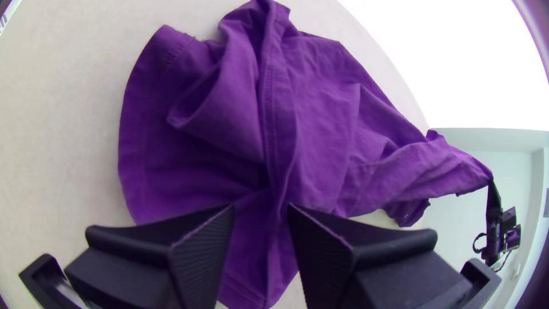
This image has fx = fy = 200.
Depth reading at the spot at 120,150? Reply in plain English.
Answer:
It's roughly 0.096 m from the lens.
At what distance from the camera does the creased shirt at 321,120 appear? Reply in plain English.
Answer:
Its depth is about 0.159 m.
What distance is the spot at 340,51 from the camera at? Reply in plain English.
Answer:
Approximately 0.186 m.
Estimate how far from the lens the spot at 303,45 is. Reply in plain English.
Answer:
Close to 0.157 m.
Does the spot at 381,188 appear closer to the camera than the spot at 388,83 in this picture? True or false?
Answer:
True
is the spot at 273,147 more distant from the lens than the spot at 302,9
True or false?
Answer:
False
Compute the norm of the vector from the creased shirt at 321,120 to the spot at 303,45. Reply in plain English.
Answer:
Looks like 0.072 m.
